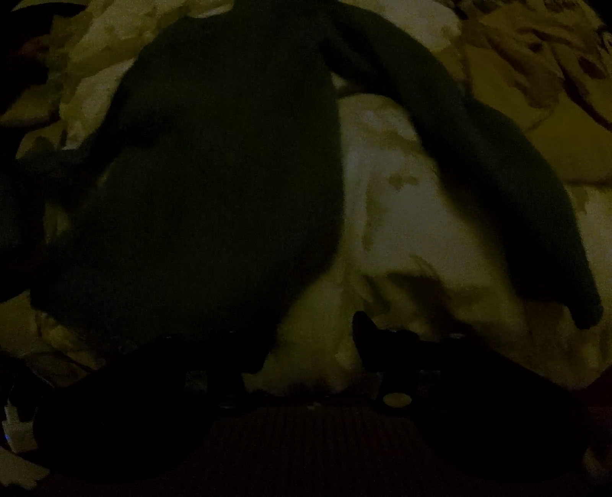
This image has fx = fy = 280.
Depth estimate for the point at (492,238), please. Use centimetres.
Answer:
approx. 15.1 centimetres
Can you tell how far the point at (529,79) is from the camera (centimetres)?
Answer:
approx. 15.5 centimetres
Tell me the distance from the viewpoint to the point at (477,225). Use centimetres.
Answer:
approx. 15.6 centimetres
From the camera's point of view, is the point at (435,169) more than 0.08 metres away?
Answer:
yes
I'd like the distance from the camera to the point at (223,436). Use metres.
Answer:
approx. 0.047 metres
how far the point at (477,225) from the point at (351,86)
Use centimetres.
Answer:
approx. 16.6 centimetres
